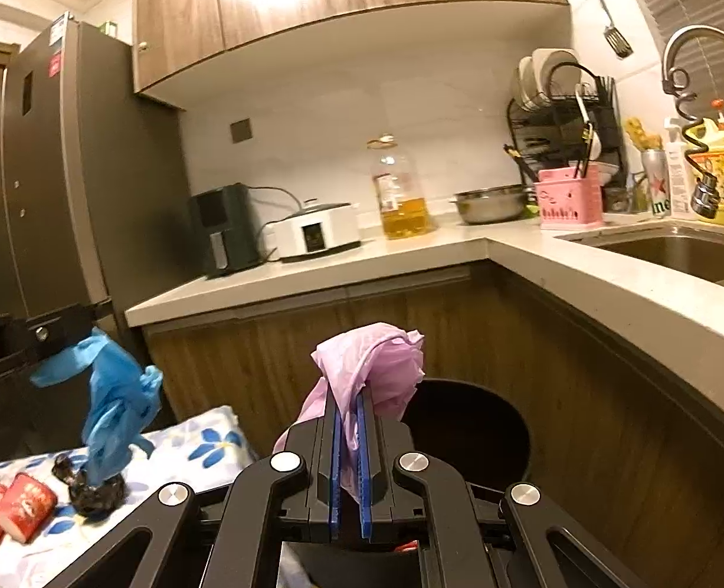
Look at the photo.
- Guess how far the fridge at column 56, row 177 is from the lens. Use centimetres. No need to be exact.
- 67 cm
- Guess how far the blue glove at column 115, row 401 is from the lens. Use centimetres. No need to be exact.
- 13 cm
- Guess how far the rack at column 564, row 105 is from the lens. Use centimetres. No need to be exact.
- 86 cm
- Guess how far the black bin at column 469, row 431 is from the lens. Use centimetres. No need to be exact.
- 34 cm
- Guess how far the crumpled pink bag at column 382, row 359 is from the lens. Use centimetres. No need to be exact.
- 12 cm
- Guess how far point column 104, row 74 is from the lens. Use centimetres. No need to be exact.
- 77 cm
